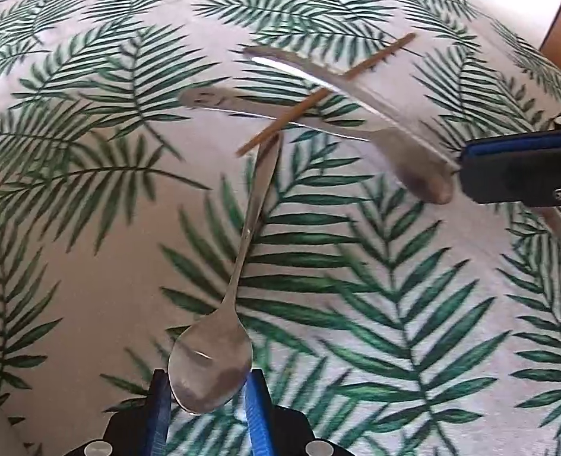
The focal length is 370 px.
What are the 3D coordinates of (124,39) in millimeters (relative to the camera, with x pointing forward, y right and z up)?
(238, -110, 152)

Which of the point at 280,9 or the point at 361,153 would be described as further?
the point at 280,9

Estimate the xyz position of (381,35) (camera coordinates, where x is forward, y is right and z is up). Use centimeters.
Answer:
(25.7, 8.6, 15.4)

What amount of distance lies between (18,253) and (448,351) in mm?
209

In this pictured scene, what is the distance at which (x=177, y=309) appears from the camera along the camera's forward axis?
14.1 centimetres

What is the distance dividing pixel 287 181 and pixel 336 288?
0.187 ft

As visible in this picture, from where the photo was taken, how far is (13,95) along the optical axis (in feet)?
0.682

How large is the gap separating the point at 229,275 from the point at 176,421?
6.3 centimetres

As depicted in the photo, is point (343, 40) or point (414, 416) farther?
point (343, 40)

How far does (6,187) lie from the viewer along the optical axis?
16.5 cm

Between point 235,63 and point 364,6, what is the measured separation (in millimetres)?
155

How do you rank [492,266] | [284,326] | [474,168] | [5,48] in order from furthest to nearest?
[5,48], [492,266], [284,326], [474,168]

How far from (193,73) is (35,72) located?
0.133 metres

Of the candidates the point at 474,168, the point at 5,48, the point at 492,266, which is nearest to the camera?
the point at 474,168

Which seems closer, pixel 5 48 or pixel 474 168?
pixel 474 168

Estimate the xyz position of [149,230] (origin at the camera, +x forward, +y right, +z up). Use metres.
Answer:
(0.158, -0.059, 0.000)

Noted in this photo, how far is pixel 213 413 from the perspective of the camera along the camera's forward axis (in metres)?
0.123

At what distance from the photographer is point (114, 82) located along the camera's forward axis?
0.210m

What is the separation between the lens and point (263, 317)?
14.3cm

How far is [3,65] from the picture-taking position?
23.0 cm

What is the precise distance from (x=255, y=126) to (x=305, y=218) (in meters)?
0.062

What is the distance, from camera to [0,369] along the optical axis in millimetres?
119

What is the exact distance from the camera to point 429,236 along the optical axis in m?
0.169
